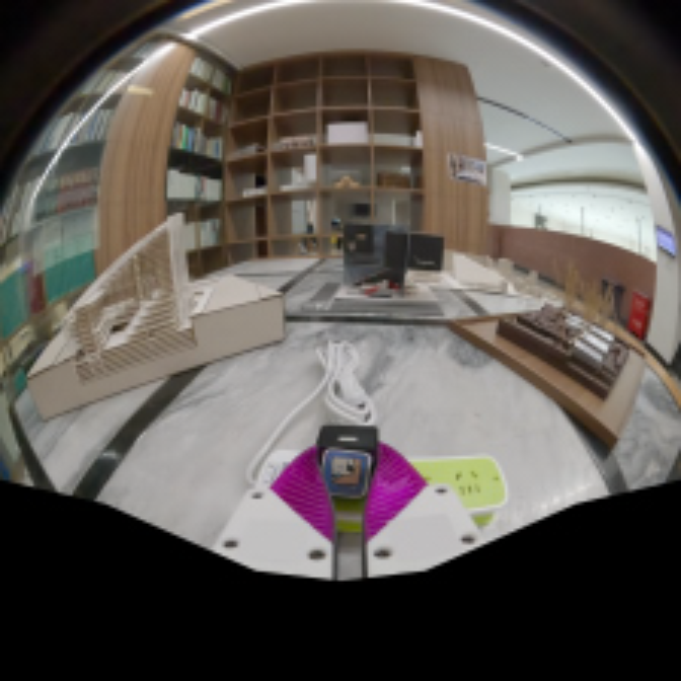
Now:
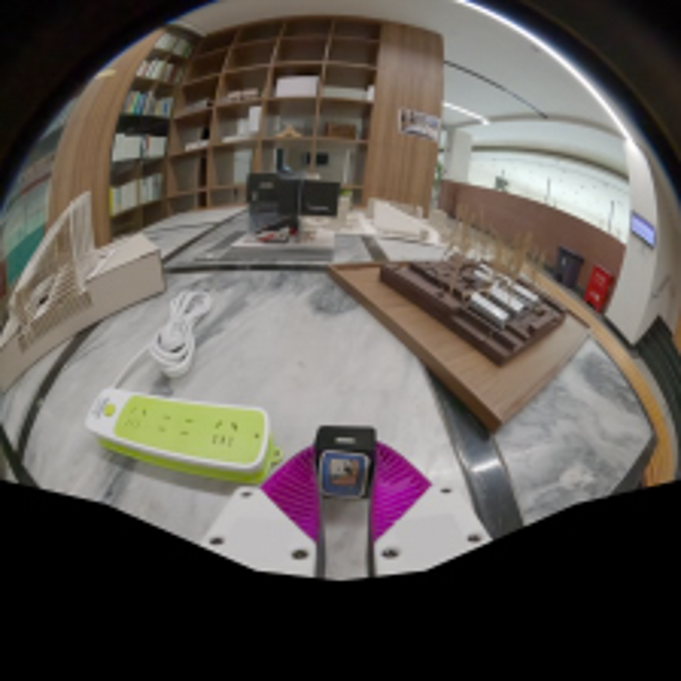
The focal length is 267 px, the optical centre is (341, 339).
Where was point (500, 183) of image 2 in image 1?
[539, 221]
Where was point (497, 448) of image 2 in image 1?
[615, 460]
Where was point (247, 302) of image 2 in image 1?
[392, 356]
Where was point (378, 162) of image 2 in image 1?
[435, 212]
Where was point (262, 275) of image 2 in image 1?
[389, 328]
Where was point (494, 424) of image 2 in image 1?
[612, 440]
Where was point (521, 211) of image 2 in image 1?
[564, 248]
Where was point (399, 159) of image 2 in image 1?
[454, 207]
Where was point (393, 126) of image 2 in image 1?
[444, 172]
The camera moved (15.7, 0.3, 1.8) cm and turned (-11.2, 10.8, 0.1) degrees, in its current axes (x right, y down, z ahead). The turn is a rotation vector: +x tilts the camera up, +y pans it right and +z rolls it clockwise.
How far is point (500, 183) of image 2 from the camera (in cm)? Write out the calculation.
In image 1: (539, 221)
Lens distortion: too large to triangulate
Estimated depth ≈ 513.4 cm
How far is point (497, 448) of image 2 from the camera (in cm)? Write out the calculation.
In image 1: (615, 460)
Lens distortion: too large to triangulate
Estimated depth ≈ 22.2 cm
